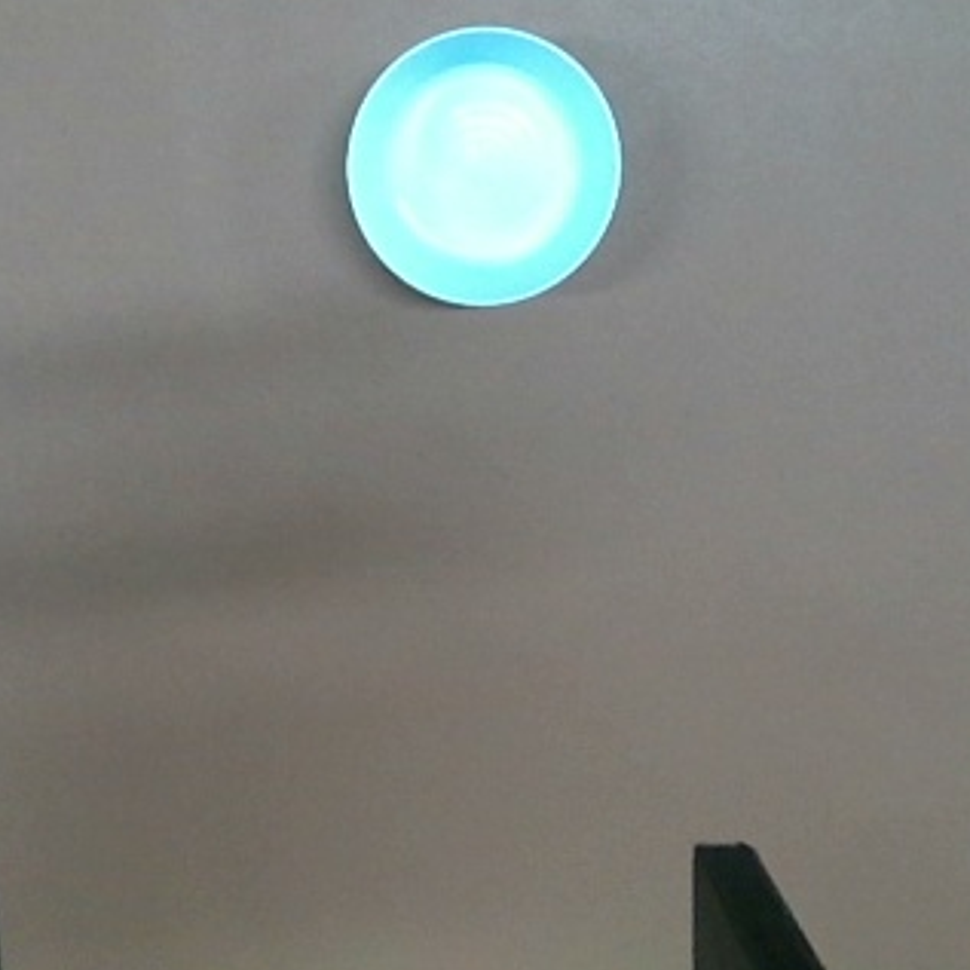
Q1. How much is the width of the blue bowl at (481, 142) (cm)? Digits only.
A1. 12.3

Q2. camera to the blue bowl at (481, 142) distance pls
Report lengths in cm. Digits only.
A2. 55.4

